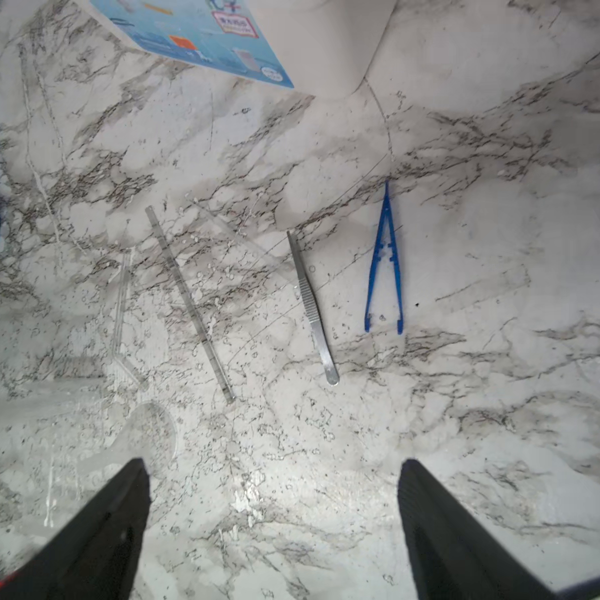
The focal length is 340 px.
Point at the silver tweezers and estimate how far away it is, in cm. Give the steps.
Position in the image: (310, 305)
Edge pixels: (288, 232), (334, 385)
Apparent size = sqrt((334 - 288)^2 + (385 - 232)^2) = 160 px
Real size ≈ 11.9 cm
Depth = focal length * real size / apparent size = 340 * 11.9 / 160 = 25.3 cm
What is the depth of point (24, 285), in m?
0.408
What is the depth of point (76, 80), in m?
0.401
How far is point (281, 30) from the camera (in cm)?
20.5
